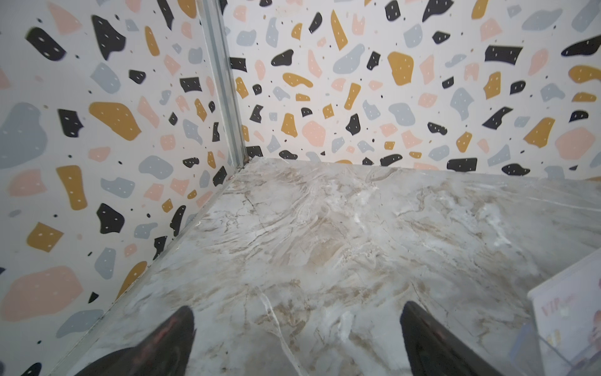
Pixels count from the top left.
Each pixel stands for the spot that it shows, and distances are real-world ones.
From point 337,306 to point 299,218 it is one hundred forty-seven millimetres.
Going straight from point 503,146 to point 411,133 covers one hundred seventy-seven millimetres.
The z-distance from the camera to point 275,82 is four hundred sixty-seven millimetres.
